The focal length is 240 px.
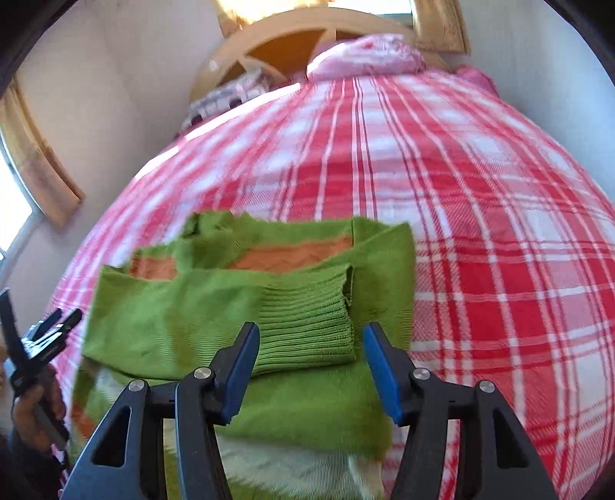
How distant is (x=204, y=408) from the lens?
0.193 feet

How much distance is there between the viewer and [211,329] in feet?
0.575

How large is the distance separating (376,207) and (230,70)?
163.9 cm

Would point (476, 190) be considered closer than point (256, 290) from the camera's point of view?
No

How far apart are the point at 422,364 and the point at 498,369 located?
0.057 metres

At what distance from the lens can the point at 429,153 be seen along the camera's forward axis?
10.44 inches

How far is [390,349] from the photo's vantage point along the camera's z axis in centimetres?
8.9

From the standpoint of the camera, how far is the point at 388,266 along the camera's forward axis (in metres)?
0.159

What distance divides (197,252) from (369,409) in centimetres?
21.1

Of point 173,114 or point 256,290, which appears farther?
point 173,114

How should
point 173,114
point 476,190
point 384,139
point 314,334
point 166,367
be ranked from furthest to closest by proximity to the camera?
point 173,114 → point 384,139 → point 476,190 → point 166,367 → point 314,334

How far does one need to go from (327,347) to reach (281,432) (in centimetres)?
5.8

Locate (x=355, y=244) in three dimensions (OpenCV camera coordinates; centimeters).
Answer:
(3.9, -1.8, 19.5)

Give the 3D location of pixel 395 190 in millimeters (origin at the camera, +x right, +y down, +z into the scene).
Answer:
(94, -81, 237)

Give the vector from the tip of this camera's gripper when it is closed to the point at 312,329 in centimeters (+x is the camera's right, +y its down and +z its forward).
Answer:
(0.1, 0.3, 1.4)

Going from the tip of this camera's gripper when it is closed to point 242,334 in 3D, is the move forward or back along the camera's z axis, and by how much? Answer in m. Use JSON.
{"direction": "back", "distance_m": 0.028}

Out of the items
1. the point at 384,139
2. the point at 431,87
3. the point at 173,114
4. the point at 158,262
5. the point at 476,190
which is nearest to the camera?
the point at 476,190

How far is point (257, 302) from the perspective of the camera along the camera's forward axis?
6.60 inches

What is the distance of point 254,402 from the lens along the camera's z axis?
0.423 ft

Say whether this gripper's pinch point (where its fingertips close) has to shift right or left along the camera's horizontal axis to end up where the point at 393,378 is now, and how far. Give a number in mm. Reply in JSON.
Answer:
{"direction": "right", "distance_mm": 29}

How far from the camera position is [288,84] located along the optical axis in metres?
1.088

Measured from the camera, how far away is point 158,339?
184 millimetres

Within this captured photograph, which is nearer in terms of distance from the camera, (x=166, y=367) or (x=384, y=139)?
(x=166, y=367)

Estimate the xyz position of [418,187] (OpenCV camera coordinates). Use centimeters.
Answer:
(12.0, -8.5, 23.1)

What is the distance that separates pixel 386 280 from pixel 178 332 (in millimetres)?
178

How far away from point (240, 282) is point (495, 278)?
20.9 centimetres

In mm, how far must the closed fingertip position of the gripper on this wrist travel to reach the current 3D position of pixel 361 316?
37
